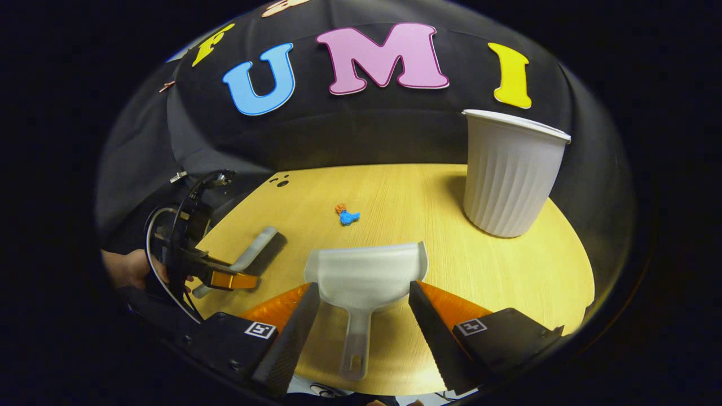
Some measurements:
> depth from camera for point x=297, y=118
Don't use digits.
Fifty-seven centimetres
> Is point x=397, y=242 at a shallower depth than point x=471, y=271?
No
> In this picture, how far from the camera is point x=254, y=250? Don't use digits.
Thirty centimetres
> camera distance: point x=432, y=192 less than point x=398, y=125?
Yes
